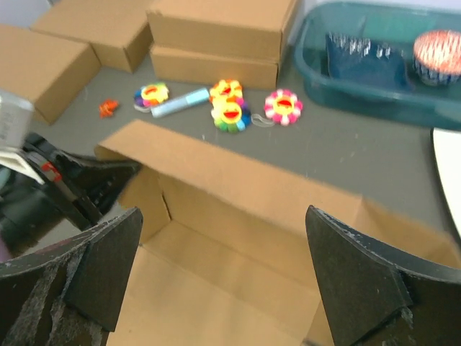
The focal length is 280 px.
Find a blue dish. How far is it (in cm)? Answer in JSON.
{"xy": [364, 61], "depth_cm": 56.2}
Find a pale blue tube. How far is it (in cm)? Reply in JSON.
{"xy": [196, 97], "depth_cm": 55.7}
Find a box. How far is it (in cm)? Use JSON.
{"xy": [45, 68], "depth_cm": 55.9}
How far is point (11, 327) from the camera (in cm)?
6.1
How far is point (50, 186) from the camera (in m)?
0.240
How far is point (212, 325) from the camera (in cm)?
36.6
